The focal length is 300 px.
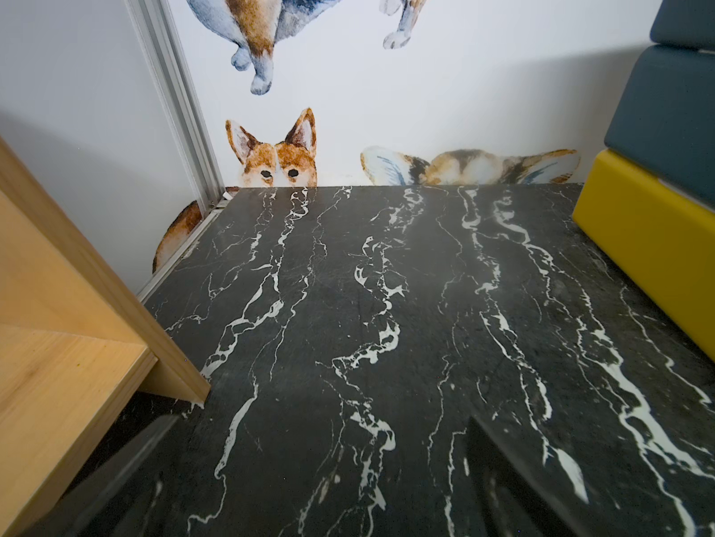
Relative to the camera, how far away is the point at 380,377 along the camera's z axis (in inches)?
8.66

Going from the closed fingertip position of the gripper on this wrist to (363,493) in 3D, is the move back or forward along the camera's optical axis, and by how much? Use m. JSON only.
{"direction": "forward", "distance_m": 0.073}

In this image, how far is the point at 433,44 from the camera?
0.37 m

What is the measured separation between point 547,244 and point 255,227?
33.1 centimetres

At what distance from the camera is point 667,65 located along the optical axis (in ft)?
0.78

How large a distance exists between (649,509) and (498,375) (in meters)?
0.08

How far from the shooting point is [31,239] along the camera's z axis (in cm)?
9.9

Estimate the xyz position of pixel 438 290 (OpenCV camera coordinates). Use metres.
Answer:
(0.072, 0.018, 0.284)

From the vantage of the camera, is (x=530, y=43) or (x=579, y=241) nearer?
(x=579, y=241)

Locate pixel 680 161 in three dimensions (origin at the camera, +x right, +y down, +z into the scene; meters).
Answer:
(0.229, -0.072, 0.240)

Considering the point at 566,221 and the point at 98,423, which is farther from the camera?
the point at 566,221

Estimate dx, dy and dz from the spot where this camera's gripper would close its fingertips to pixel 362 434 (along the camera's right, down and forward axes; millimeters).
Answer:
(12, 48, 95)

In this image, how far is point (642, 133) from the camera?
0.854 feet

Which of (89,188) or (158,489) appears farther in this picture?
(89,188)

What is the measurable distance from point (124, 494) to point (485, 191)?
1.461 feet

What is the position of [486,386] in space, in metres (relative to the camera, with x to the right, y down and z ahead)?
(0.085, 0.074, 0.214)

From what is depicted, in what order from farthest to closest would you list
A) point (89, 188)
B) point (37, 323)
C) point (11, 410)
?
1. point (89, 188)
2. point (37, 323)
3. point (11, 410)

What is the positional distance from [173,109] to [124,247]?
19.7cm

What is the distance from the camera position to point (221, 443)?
186mm

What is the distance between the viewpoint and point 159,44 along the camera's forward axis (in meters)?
0.35

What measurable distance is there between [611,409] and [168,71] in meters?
0.55

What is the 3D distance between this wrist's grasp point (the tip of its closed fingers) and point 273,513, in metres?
0.10

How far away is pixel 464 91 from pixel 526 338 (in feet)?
1.00

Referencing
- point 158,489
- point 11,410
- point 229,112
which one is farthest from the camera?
point 229,112

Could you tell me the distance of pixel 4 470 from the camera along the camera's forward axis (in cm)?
10.5

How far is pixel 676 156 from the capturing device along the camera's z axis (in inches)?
9.58

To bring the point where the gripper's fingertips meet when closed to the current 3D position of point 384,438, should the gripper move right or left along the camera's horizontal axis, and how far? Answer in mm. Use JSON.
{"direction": "right", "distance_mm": 26}
